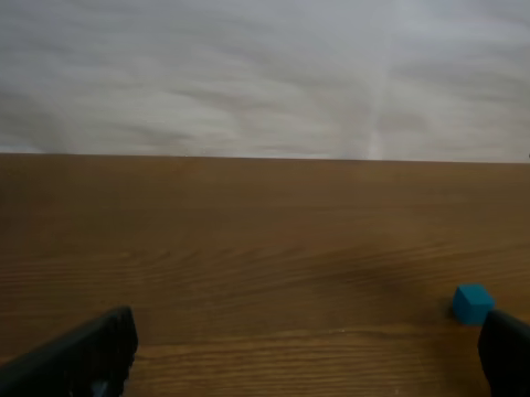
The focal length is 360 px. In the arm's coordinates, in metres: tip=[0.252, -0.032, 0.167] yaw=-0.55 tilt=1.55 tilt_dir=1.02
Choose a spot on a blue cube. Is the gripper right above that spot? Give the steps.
Blue cube: pixel (472, 303)
Spot straight below the gripper: below the picture
Error right in the picture ≈ 0.161 m
Error up in the picture ≈ 0.188 m
Picture right, in the arm's axes = (cos(yaw), sin(yaw)) = (cos(-0.55), sin(-0.55)) = (0.853, -0.523)
Picture up, in the arm's axes = (-sin(yaw), cos(yaw)) = (0.523, 0.853)
Move = error right × picture right + error up × picture up = 0.161 × (0.853, -0.523) + 0.188 × (0.523, 0.853) = (0.236, 0.076) m
Goal = tip + move = (0.252, -0.032) + (0.236, 0.076) = (0.488, 0.044) m
Distance to move = √(0.236² + 0.076²) = 0.248 m
Lined up (within 0.02 m)? 0.248 ≥ 0.02, so no
